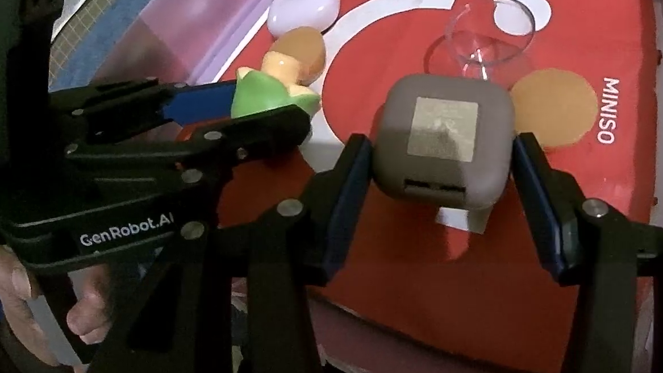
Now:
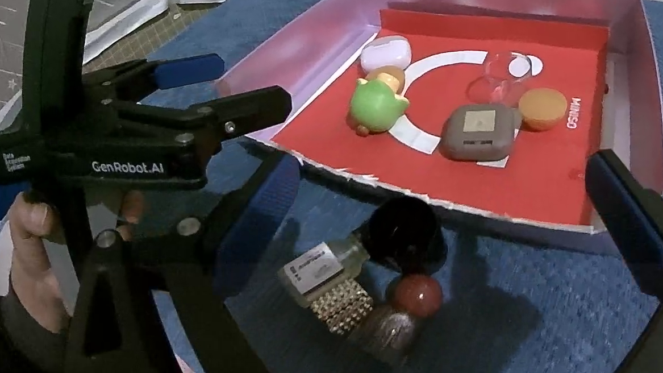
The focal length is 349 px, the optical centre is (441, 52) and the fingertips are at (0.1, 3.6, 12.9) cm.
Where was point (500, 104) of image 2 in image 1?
[483, 86]
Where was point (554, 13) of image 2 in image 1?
out of view
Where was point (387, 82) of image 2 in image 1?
[276, 70]
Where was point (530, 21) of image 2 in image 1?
out of view
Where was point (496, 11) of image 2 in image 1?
out of view
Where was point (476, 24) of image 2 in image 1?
out of view
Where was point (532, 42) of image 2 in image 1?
out of view
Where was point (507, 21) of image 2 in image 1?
out of view
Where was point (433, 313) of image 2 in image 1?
out of view
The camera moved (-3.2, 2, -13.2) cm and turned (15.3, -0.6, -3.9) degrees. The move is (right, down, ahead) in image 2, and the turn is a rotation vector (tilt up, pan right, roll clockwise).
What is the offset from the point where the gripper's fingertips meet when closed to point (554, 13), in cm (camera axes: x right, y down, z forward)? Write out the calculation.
Match in image 1: out of view, so can't triangulate
Estimated depth: about 32.9 cm
Right of the camera: about 11.2 cm
Down from the camera: about -3.8 cm
From the fingertips = (right, down, depth) - fingertips = (11.2, -3.8, 32.9) - (0.1, 3.6, 12.9) = (11.1, -7.4, 20.0) cm
Between the fingers? no
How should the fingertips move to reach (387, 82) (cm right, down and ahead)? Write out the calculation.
Match in image 1: (276, 70)
Lens distortion: large, but it has little effect on this depth
With the camera's turn undone = (276, 70) rotated by (-15.3, 0.6, 3.9) degrees = (269, 155)
Disparity in x = 269 - 387 = -118 px
Pixels from centre = 269 - 441 = -172 px
Depth = (focal length * move right - pixels from centre * move ahead) / disparity = (349 * (-3.2) - (-172) * (-13.2)) / (-118) = (-1116.8 - 2270.4) / (-118) = -3387.2 / (-118) = 28.7 cm
Right of the camera = (x - centre x) * depth / focal length = (387 - 441) * 28.7 / 349 = -4.4 cm
Down from the camera = (y - centre y) * depth / focal length = (82 - 52) * 28.7 / 349 = 2.5 cm
From the fingertips = (right, down, depth) - fingertips = (-4.4, 2.5, 28.7) - (0.1, 3.6, 12.9) = (-4.5, -1.1, 15.8) cm
Between the fingers? no
